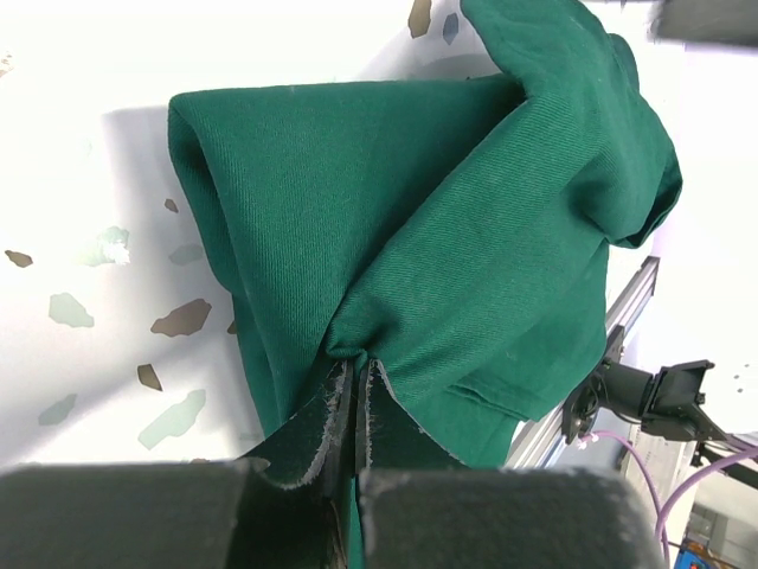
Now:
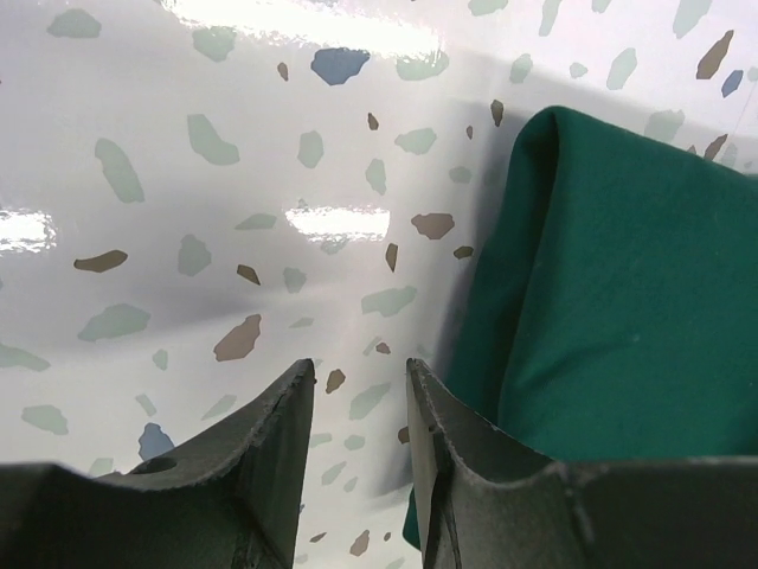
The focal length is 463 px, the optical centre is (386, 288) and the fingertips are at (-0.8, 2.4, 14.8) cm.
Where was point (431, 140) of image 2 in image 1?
[124, 238]
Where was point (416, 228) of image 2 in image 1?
[162, 334]
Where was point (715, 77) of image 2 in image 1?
[432, 29]
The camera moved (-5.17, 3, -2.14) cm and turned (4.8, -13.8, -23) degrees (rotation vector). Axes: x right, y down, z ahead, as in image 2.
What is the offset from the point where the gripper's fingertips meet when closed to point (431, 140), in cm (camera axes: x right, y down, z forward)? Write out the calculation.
In image 1: (124, 238)
Lens distortion: small
Corrected for the turn = (124, 238) rotated by (-4.8, 13.8, 23) degrees = (283, 211)
Disparity in x = 283 - 431 = -148 px
Pixels from centre = 283 - 386 = -103 px
Depth = (focal length * move right - pixels from centre * move ahead) / disparity = (463 * (-5.17) - (-103) * (-2.14)) / (-148) = (-2393.71 - 220.42) / (-148) = -2614.13 / (-148) = 17.7 cm
Right of the camera = (x - centre x) * depth / focal length = (431 - 386) * 17.7 / 463 = 1.7 cm
Down from the camera = (y - centre y) * depth / focal length = (140 - 288) * 17.7 / 463 = -5.7 cm
From the fingertips = (right, down, depth) - fingertips = (1.7, -5.7, 17.7) - (-0.8, 2.4, 14.8) = (2.5, -8.1, 2.9) cm
Between the fingers? no
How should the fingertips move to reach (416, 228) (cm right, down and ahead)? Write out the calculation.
In image 1: (162, 334)
Lens distortion: small
Corrected for the turn = (162, 334) rotated by (-4.8, 13.8, 23) degrees = (277, 304)
Disparity in x = 277 - 416 = -139 px
Pixels from centre = 277 - 386 = -109 px
Depth = (focal length * move right - pixels from centre * move ahead) / disparity = (463 * (-5.17) - (-109) * (-2.14)) / (-139) = (-2393.71 - 233.26) / (-139) = -2626.97 / (-139) = 18.9 cm
Right of the camera = (x - centre x) * depth / focal length = (416 - 386) * 18.9 / 463 = 1.2 cm
Down from the camera = (y - centre y) * depth / focal length = (228 - 288) * 18.9 / 463 = -2.4 cm
From the fingertips = (right, down, depth) - fingertips = (1.2, -2.4, 18.9) - (-0.8, 2.4, 14.8) = (2.0, -4.8, 4.1) cm
Between the fingers? no
